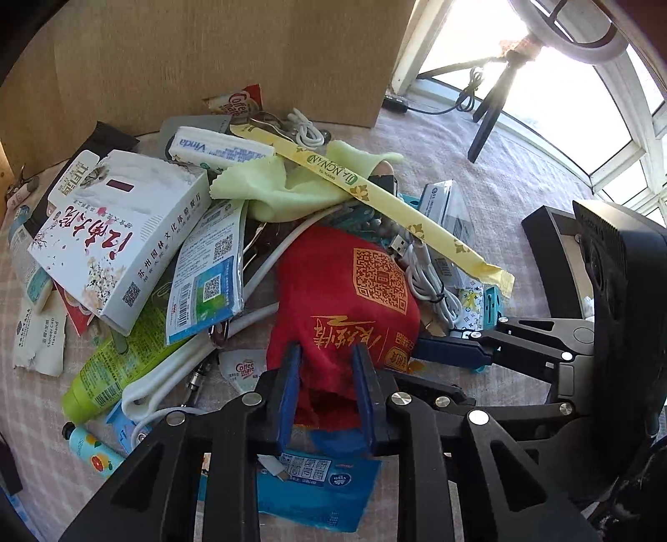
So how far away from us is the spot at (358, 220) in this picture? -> 6.5 inches
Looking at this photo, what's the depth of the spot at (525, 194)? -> 11.6 inches
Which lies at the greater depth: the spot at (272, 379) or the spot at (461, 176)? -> The spot at (461, 176)
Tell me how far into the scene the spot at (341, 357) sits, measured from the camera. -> 4.6 inches
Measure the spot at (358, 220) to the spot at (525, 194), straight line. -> 12.9 inches
